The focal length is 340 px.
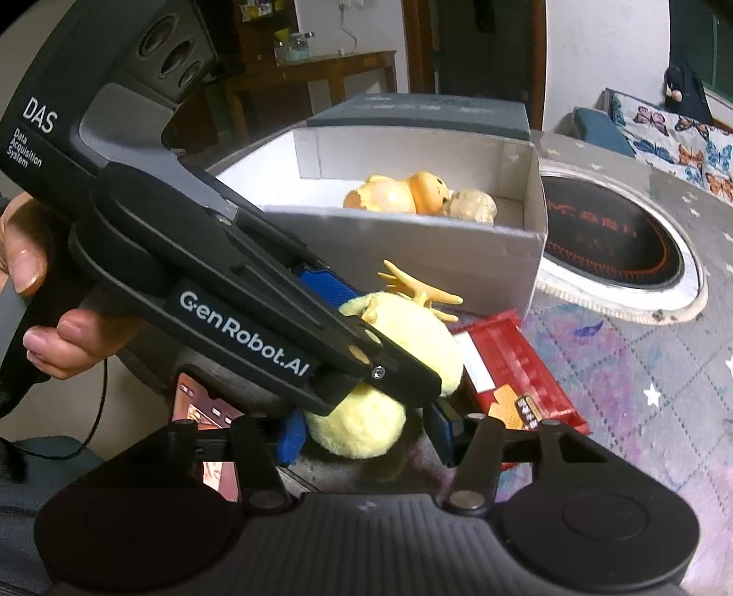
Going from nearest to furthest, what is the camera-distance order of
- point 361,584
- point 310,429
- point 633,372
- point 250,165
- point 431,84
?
1. point 361,584
2. point 310,429
3. point 633,372
4. point 250,165
5. point 431,84

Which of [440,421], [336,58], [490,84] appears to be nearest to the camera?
[440,421]

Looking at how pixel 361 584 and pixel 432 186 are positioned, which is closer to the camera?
pixel 361 584

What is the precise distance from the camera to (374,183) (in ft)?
0.831

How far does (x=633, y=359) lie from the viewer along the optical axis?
17.3 centimetres

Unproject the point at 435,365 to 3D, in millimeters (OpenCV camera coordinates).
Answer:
(28, 20, 133)

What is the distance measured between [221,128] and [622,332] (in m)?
4.039

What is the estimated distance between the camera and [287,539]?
45mm

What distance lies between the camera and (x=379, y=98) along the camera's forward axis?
0.456 metres

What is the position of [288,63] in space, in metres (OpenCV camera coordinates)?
(-0.436, -1.437, 1.510)

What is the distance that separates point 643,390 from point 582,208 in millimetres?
238

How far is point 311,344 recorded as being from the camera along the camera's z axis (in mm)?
86

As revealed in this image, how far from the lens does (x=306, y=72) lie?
131.9cm

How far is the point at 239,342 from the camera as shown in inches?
3.01

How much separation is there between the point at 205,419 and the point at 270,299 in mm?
133

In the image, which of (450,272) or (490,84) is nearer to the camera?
(450,272)

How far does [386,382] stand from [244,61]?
308.4 cm

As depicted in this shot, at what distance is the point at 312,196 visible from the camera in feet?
1.163

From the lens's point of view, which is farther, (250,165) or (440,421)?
(250,165)

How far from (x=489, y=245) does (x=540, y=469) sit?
134 millimetres

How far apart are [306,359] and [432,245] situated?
12.2cm

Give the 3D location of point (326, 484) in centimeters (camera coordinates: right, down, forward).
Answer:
(-1.9, 8.1, 15.0)

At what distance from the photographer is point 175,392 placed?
0.617ft
